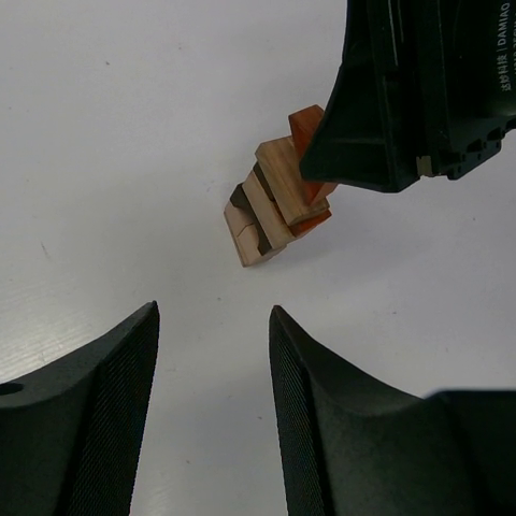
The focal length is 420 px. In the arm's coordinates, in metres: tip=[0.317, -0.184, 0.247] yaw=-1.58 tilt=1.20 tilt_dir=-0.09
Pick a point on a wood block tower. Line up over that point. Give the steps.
Wood block tower: at (276, 206)
Spot straight below the gripper: (164, 361)
Error right in the picture ≈ 0.068 m
Error up in the picture ≈ 0.106 m
Picture right, in the arm's axes = (cos(yaw), sin(yaw)) = (cos(-1.58), sin(-1.58)) = (-0.009, -1.000)
Picture up, in the arm's axes = (-sin(yaw), cos(yaw)) = (1.000, -0.009)
Move = error right × picture right + error up × picture up = 0.068 × (-0.009, -1.000) + 0.106 × (1.000, -0.009) = (0.105, -0.069) m
New position = tip + move = (0.317, -0.184) + (0.105, -0.069) = (0.422, -0.253) m
Length of the move = √(0.105² + (-0.069)²) = 0.126 m
Already lined up (within 0.02 m)? 0.126 ≥ 0.02, so no
